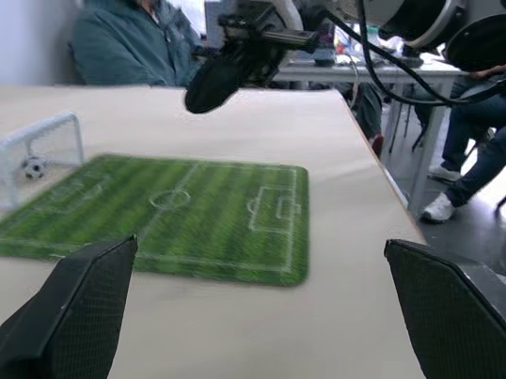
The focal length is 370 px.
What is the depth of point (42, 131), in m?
0.321
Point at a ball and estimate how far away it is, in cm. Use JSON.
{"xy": [34, 168], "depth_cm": 36.5}
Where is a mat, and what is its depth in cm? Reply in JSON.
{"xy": [180, 212], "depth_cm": 29.2}
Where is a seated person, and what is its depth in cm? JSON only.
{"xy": [136, 48], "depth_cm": 108.1}
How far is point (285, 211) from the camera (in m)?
0.294
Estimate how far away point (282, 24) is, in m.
0.305
